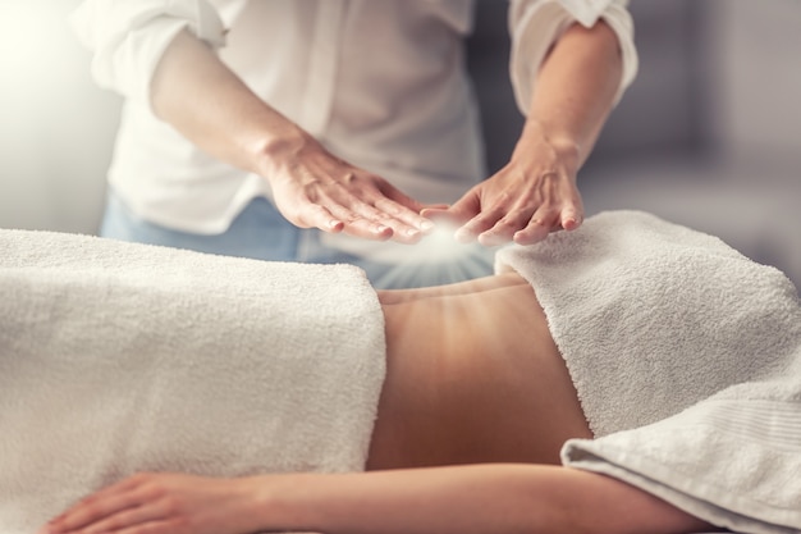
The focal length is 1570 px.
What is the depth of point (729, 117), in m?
2.275
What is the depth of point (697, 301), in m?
1.367
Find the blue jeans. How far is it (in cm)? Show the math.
Pixel: (288, 246)
Opposite edges: (104, 219), (488, 273)
Span in pixels = √((488 - 104)² + (273 - 219)²) = 388 px
True span ≈ 43.0 cm
Depth = focal length · true span / span in pixels = 1570 · 43.0 / 388 = 174.0 cm
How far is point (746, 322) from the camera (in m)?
1.360
